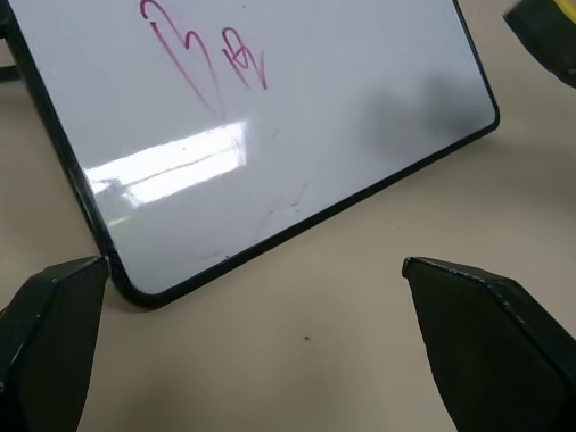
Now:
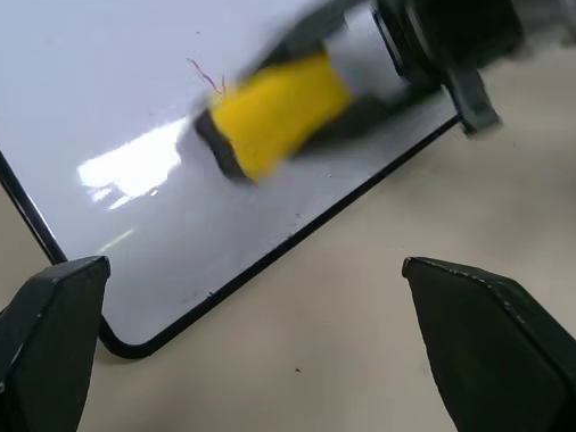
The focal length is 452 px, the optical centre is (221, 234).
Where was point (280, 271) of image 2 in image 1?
[299, 247]
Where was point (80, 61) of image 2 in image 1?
[130, 8]
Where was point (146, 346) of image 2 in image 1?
[162, 297]
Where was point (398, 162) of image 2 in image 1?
[419, 163]
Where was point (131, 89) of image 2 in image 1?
[176, 44]
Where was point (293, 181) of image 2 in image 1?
[320, 162]
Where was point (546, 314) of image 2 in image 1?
on the gripper
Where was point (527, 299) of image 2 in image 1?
on the gripper
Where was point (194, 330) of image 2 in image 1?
[210, 290]
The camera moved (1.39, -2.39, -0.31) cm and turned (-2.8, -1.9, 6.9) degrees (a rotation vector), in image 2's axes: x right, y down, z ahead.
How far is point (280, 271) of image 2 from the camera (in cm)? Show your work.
Match in image 1: (299, 247)
Lens distortion: small
Without the rotation = (299, 247) rotated by (2.8, 1.9, -6.9) degrees = (314, 215)
Shift in y = 215 - 271 = -56 px
Pixels from centre = 215 - 234 = -19 px
Depth = (focal length * move down - pixels from centre * move ahead) / shift = (452 * (-2.39) - (-19) * (-0.31)) / (-56) = (-1080.28 - 5.89) / (-56) = -1086.17 / (-56) = 19.4 cm
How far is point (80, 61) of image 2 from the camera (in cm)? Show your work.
Match in image 1: (130, 8)
Lens distortion: small
Without the rotation = (130, 8) rotated by (2.8, 1.9, -6.9) degrees = (115, -6)
Shift in y = -6 - 61 = -67 px
Pixels from centre = -6 - 234 = -240 px
Depth = (focal length * move down - pixels from centre * move ahead) / shift = (452 * (-2.39) - (-240) * (-0.31)) / (-67) = (-1080.28 - 74.4) / (-67) = -1154.68 / (-67) = 17.2 cm
